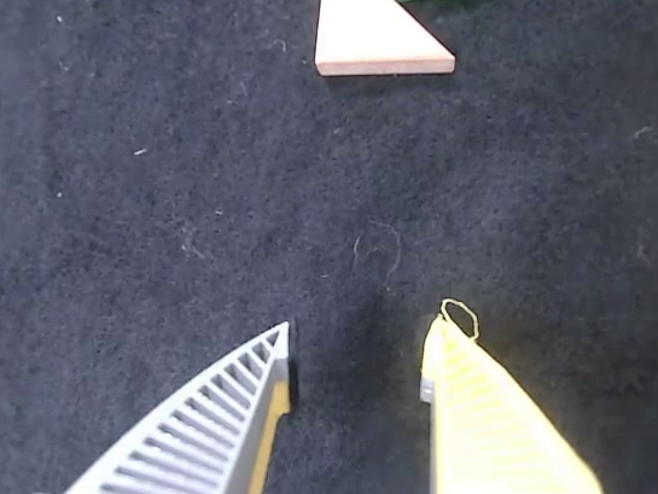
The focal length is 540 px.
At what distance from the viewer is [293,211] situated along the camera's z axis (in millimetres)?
155

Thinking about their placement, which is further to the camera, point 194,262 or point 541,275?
point 194,262

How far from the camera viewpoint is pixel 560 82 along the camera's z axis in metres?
0.141

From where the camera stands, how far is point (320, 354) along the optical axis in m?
0.149

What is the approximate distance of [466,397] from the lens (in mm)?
97

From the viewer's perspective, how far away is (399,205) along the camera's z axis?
14.8cm

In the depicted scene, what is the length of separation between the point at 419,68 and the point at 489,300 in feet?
0.211

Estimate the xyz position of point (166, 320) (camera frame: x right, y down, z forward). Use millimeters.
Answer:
(-48, 22, 162)

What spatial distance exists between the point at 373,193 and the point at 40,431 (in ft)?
0.411

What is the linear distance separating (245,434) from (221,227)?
0.251 ft

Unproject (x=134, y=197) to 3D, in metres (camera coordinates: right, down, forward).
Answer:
(-0.059, -0.015, 0.169)

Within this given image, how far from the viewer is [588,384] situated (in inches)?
5.15

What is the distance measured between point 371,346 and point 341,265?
0.077ft

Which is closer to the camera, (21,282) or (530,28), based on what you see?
(530,28)

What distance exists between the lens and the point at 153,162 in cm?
16.9

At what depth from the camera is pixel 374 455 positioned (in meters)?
0.142

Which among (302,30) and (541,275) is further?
(302,30)
